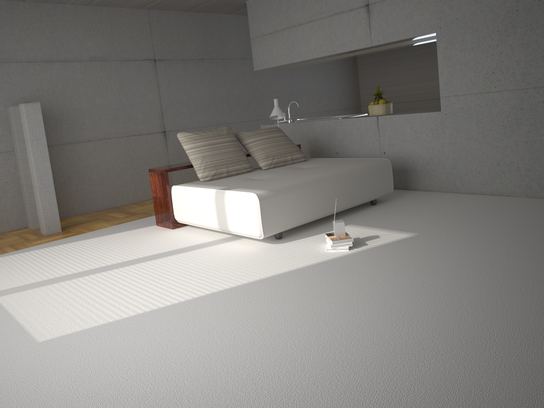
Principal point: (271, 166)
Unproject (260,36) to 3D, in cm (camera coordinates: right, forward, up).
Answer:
(-20, 798, 221)

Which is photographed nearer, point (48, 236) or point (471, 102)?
point (471, 102)

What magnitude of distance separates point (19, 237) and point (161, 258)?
8.98 ft

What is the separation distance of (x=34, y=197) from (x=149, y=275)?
3336 mm

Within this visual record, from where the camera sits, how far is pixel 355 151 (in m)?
6.85

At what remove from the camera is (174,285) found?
12.0 ft

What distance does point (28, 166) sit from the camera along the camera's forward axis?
20.8 ft

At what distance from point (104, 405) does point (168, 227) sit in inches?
137

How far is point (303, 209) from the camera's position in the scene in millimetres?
4693

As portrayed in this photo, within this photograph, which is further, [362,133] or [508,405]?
[362,133]

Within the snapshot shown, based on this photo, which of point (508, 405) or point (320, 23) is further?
point (320, 23)

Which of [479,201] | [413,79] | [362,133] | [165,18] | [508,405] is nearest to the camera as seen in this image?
[508,405]

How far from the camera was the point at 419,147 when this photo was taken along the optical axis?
6.06m

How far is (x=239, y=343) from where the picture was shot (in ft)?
8.56

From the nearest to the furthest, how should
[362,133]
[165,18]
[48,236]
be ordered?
[48,236] < [362,133] < [165,18]

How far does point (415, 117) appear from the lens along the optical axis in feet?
19.8

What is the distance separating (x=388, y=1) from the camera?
19.9 ft

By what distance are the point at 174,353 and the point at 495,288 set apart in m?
1.99

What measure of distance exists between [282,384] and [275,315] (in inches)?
29.1

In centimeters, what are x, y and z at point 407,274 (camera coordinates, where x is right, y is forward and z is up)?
(96, 334, -77)

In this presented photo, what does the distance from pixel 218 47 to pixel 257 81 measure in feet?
3.63

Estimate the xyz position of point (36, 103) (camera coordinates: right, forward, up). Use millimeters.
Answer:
(-2931, 5854, 787)

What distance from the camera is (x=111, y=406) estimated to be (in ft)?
7.07
